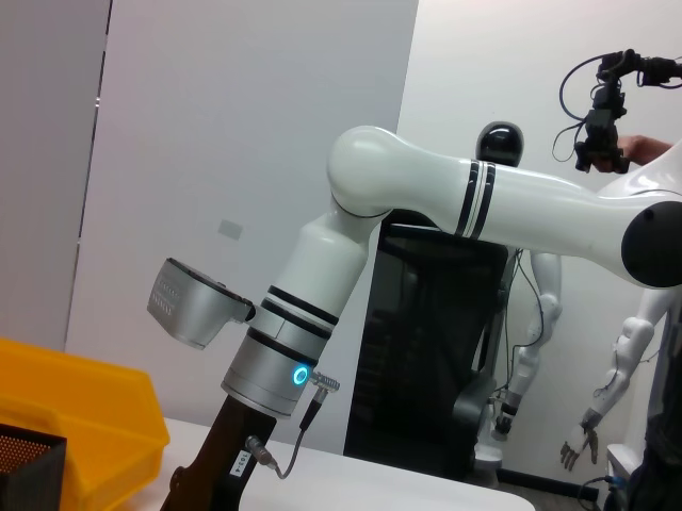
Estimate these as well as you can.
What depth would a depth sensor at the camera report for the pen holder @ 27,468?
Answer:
0.429 m.
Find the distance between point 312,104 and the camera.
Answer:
0.847 m.
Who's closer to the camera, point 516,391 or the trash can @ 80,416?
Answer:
The trash can @ 80,416.
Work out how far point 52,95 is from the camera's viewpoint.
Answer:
0.754 m.
